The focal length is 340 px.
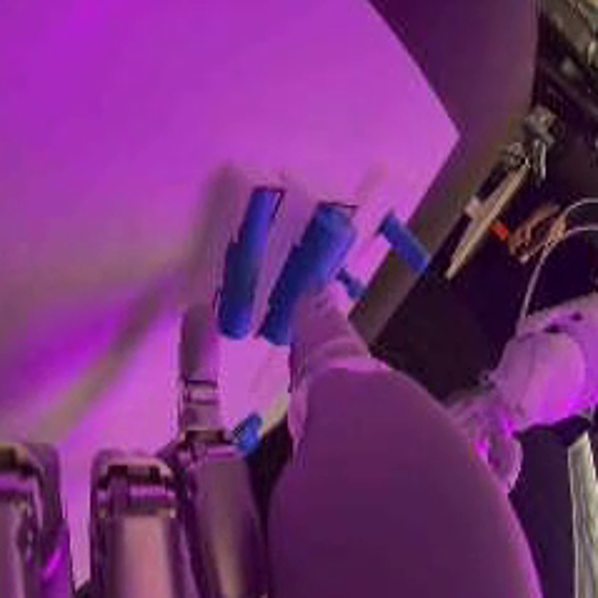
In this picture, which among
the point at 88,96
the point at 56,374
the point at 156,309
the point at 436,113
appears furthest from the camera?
the point at 436,113

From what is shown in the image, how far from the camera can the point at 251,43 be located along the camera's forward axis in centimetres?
9.7

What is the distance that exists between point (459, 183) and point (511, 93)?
12.8 cm

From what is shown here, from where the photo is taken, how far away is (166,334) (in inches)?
5.74

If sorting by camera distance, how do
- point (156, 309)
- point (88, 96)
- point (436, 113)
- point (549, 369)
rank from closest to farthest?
1. point (88, 96)
2. point (156, 309)
3. point (436, 113)
4. point (549, 369)

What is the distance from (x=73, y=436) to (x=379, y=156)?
20.9cm

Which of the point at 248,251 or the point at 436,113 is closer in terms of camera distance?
the point at 248,251

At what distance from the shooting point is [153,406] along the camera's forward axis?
0.17 m

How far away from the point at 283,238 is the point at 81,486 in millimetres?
152

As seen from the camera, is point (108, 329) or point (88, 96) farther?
point (108, 329)

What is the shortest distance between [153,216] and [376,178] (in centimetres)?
16.0

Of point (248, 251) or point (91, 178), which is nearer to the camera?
point (91, 178)

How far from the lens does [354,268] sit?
0.956 feet

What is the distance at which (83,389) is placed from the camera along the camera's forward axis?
117 mm

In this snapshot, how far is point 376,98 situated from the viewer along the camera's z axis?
0.17 metres

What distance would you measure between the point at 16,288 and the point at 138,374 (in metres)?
0.08

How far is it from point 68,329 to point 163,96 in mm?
67

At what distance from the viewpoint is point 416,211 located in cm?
36.8

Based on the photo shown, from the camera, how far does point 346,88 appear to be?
145 mm

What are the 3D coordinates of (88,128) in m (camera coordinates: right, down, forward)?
(-0.050, -0.037, 0.073)

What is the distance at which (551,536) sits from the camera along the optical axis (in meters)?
1.77

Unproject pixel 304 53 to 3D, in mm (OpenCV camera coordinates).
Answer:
(3, -71, 115)

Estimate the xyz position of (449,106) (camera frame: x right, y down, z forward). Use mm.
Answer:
(119, -128, 253)
